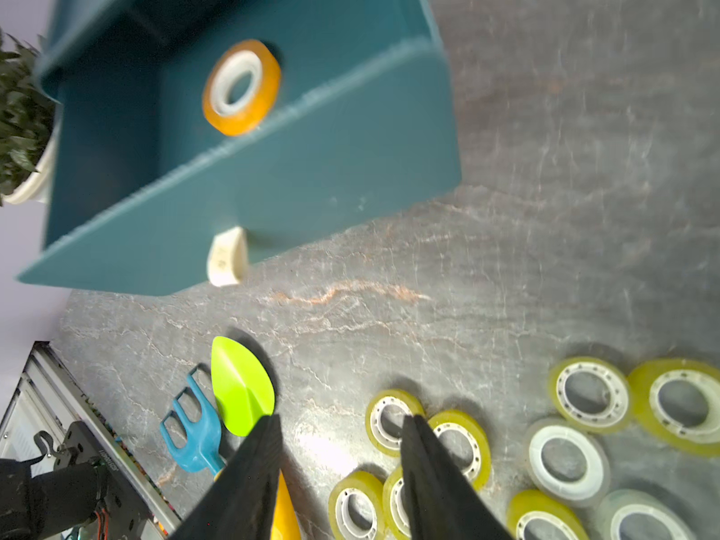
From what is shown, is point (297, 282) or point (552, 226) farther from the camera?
point (297, 282)

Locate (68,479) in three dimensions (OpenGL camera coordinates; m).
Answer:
(-0.346, -0.232, -0.337)

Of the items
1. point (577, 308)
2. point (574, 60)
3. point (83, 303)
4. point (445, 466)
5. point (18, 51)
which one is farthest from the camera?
point (83, 303)

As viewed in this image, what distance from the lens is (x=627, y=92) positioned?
0.247 metres

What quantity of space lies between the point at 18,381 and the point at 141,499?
39.3 cm

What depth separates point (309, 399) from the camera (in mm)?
289

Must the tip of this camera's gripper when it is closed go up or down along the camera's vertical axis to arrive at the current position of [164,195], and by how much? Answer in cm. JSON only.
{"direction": "up", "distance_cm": 7.0}

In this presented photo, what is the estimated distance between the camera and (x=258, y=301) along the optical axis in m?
0.333

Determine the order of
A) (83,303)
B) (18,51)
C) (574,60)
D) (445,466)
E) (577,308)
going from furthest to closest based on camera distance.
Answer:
(83,303) > (18,51) > (574,60) > (577,308) > (445,466)

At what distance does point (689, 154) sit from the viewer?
0.741ft

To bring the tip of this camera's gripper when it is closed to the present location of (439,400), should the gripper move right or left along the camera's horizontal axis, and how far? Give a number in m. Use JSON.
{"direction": "right", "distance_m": 0.069}

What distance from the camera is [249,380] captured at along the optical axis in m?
0.305

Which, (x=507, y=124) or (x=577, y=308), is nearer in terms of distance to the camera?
(x=577, y=308)

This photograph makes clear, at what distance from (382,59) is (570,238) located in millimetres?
234

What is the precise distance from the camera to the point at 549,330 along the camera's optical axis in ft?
0.767

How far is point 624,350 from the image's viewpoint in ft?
0.714

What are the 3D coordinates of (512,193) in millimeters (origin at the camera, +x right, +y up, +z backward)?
(125, 60, -261)

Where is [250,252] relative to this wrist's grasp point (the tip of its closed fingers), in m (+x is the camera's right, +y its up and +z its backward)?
(-0.046, 0.056, -0.045)

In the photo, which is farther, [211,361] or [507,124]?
[211,361]

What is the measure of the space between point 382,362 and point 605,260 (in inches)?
7.09

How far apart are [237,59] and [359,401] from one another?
0.254m

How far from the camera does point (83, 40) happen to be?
0.422ft

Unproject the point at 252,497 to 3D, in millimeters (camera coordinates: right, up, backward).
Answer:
(-25, -48, -68)

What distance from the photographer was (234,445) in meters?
0.310

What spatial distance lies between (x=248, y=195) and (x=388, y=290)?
19.9 cm

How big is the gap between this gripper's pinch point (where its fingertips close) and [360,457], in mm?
193

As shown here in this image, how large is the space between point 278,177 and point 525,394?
0.749 ft
